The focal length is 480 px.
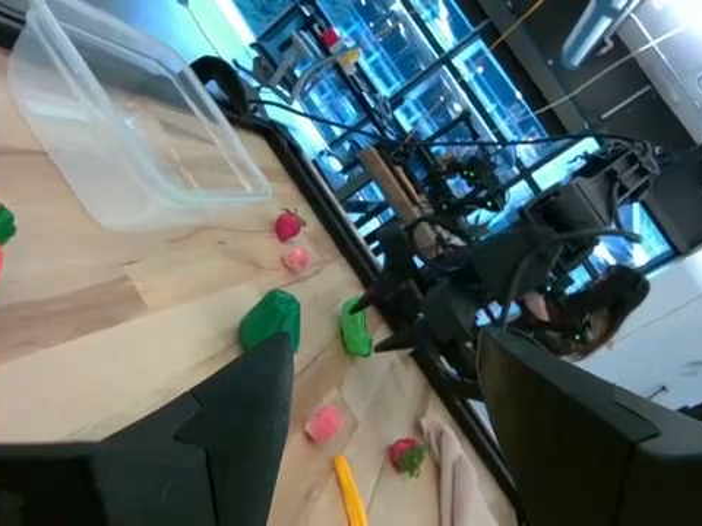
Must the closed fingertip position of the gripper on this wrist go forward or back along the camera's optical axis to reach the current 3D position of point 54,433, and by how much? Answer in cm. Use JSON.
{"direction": "forward", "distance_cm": 10.1}

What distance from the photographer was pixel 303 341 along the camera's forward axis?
47.5 cm

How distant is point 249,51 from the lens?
368.4 cm

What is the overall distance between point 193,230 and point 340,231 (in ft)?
1.25

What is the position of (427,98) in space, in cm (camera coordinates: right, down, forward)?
(66.0, -142.3, 413.2)

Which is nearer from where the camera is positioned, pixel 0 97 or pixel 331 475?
pixel 0 97

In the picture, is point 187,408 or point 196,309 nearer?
point 187,408

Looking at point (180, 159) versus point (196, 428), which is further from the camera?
point (180, 159)

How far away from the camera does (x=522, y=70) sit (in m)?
4.05

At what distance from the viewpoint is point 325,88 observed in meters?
4.03

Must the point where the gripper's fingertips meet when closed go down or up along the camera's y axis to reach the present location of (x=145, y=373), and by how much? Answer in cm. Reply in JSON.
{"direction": "down", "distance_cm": 4.5}

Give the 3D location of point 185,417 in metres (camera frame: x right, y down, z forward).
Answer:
(-0.023, 0.021, 0.065)

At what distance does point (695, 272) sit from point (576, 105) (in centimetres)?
169.8

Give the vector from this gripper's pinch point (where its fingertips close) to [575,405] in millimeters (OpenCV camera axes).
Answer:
(25, 0, -41)

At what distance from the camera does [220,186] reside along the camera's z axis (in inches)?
20.34

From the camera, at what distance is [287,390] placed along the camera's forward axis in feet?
0.31

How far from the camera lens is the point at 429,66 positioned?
411.2cm

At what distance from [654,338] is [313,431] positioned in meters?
4.53

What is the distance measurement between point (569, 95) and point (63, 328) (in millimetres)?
4481

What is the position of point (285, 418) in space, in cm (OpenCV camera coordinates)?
(-1.3, 3.1, 9.4)

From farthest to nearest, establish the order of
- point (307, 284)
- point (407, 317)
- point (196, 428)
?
point (407, 317), point (307, 284), point (196, 428)

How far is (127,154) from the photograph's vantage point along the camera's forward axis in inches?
10.83

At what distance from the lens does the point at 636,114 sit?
397.1 centimetres

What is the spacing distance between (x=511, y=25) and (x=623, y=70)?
98.8 centimetres

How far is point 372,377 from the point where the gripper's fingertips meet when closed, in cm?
47.5

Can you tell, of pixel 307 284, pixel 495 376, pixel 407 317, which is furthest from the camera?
pixel 407 317

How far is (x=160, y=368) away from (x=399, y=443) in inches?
11.46
